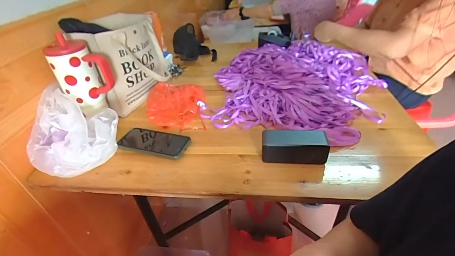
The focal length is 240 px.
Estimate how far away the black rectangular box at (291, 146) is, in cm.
49.7
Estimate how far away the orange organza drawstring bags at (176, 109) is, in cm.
65.7
